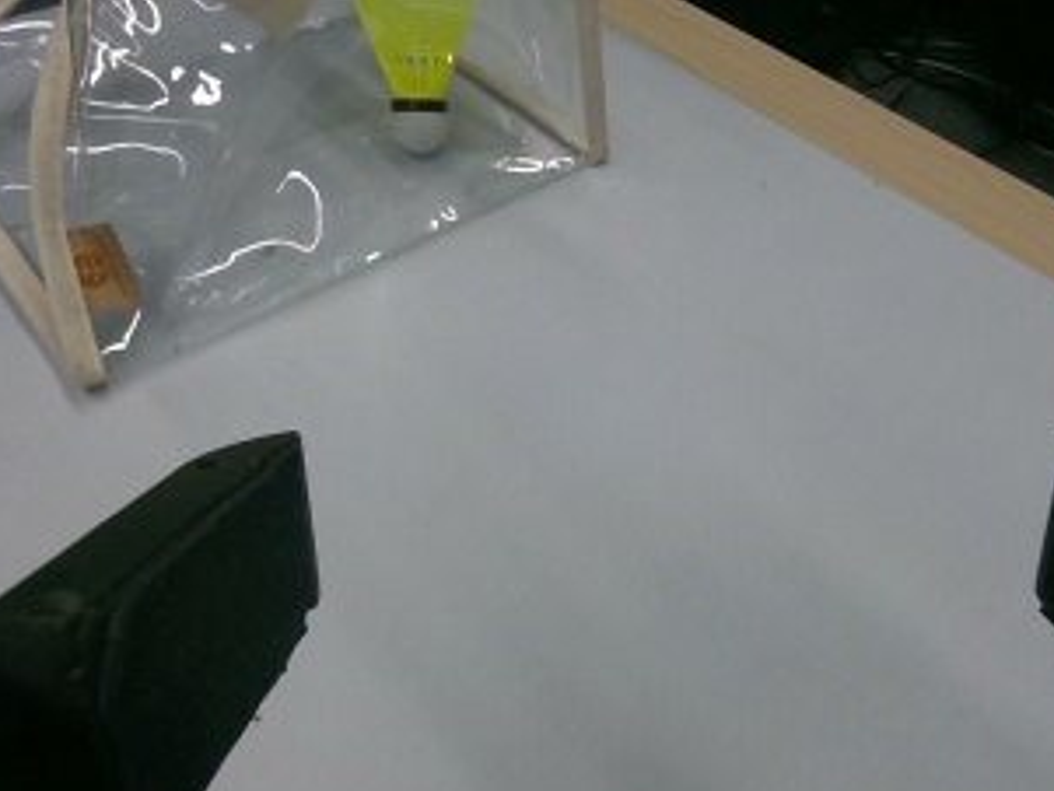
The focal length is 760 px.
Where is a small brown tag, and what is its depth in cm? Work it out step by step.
Position in the image: (99, 267)
Edge pixels: (90, 227), (119, 314)
Size in pixels = sqrt((119 - 90)^2 + (314 - 227)^2) = 92 px
True size ≈ 3.2 cm
Depth = focal length * true size / size in pixels = 760 * 3.2 / 92 = 26.4 cm
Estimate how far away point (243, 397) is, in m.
0.280
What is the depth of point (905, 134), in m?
0.444
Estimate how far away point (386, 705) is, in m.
0.217
